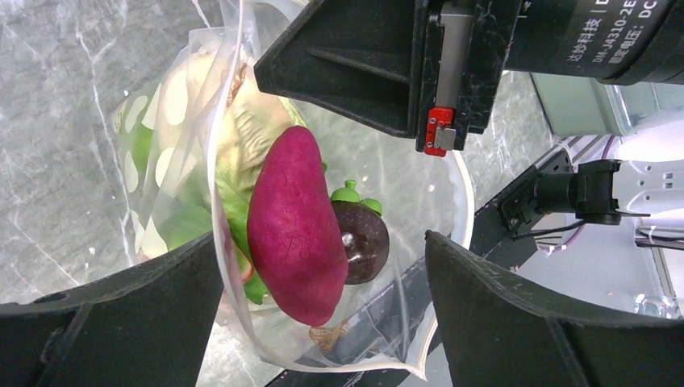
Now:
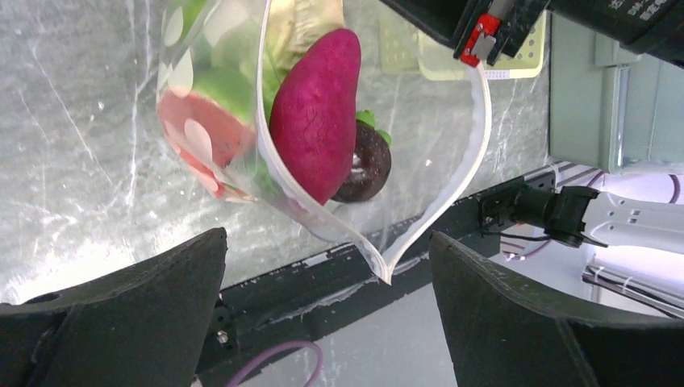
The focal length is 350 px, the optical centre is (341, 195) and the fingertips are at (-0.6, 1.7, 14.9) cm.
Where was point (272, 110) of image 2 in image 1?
[248, 241]
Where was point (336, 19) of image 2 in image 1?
[284, 120]
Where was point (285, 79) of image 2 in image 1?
[251, 203]
